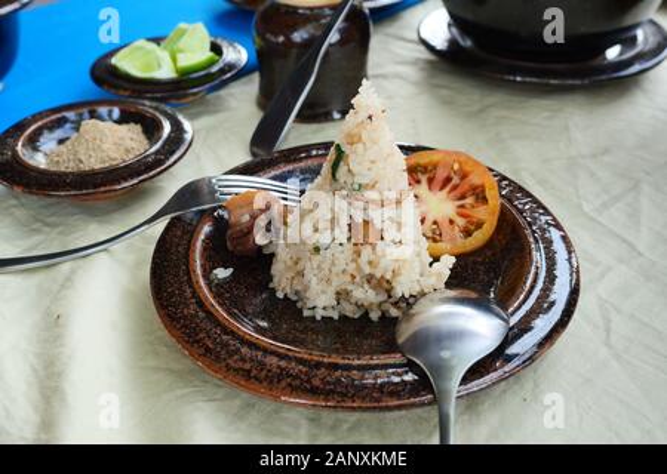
is the sliced tomato thinner than 0.16 m across
Yes or no? Answer: yes
Check whether the width of the stainless steel spoon is under 0.073 m. Yes or no? Answer: yes
Which of the piece of meat seen at (246, 219) and the lime slice seen at (144, 61) is at the greater distance from the camera? Answer: the lime slice
Work out how long the small brown bowl seen at (172, 85) is. Answer: 0.115 m
The lime slice seen at (144, 61) less wide than 0.01 m? Yes or no? Answer: no
How far does the lime slice seen at (144, 61) extend at its longest? Answer: 0.047 m
